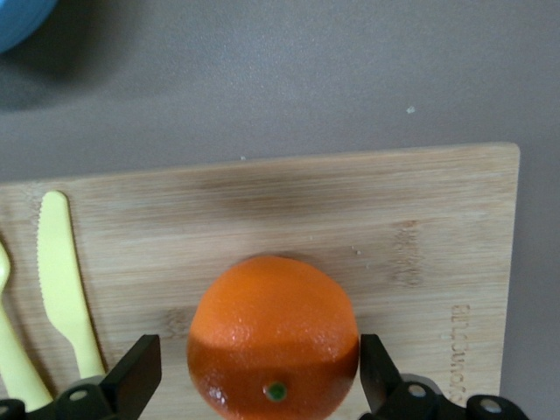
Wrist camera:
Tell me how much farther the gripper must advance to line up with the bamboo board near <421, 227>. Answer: It's 1.2 centimeters.
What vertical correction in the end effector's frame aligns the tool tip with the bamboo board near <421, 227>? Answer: The up/down offset of the bamboo board near <421, 227> from the tool axis, in the tool frame, is 5.4 centimeters up.
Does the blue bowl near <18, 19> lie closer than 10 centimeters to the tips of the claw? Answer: no
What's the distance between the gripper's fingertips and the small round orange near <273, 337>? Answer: Around 4.2 centimeters to the small round orange near <273, 337>.
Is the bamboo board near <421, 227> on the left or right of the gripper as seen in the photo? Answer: Hmm, right.
